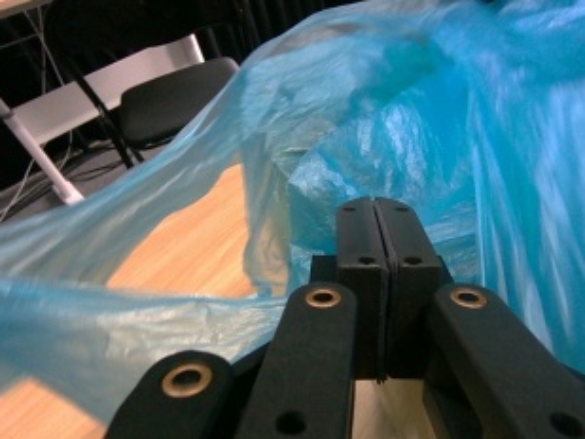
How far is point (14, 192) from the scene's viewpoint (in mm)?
1894

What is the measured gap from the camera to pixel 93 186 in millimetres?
1817

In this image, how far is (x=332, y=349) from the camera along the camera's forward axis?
0.060 meters

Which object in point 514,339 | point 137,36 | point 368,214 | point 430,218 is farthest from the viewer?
point 137,36

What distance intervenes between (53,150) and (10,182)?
8.82 inches

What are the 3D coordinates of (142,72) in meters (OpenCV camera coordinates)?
(-0.623, -0.618, 1.795)

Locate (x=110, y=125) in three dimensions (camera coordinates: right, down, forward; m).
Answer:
(-0.467, -0.243, 1.114)

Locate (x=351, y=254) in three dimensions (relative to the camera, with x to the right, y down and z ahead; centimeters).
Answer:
(1.2, 0.7, 8.4)

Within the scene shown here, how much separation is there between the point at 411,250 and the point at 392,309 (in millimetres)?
13

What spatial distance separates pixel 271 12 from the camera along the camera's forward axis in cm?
236.0

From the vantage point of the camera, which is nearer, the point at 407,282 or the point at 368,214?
the point at 407,282

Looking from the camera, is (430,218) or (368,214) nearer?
(368,214)

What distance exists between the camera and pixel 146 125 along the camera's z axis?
1.113 meters

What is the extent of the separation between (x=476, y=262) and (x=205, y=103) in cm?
110.0

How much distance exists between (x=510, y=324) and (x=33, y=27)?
2.063 m

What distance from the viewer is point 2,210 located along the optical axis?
71.16 inches

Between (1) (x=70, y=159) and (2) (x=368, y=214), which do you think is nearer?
(2) (x=368, y=214)

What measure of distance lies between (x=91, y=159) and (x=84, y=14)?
120.6cm

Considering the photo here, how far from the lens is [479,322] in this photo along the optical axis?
0.212 ft

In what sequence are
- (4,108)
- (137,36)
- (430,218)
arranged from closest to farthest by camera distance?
1. (430,218)
2. (137,36)
3. (4,108)

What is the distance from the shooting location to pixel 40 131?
5.370 ft

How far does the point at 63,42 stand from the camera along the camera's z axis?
0.925 meters
